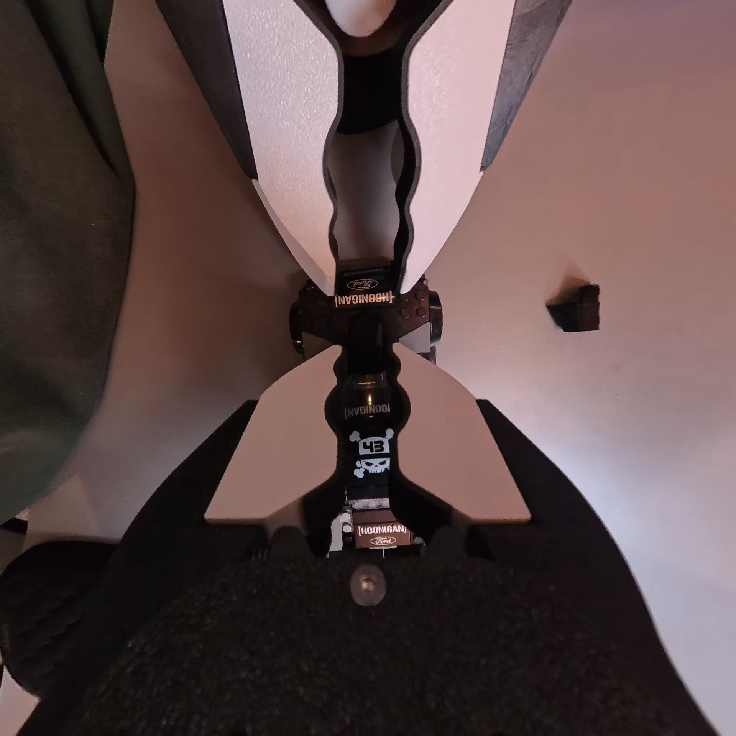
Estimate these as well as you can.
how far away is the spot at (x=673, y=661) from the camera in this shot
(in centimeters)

22.7

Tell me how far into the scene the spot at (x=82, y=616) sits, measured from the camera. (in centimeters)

20.5

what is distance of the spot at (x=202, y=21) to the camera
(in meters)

0.072

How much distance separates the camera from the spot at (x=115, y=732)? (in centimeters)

3.6

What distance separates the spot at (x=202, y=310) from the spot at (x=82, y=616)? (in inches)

8.7

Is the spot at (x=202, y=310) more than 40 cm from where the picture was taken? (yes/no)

no

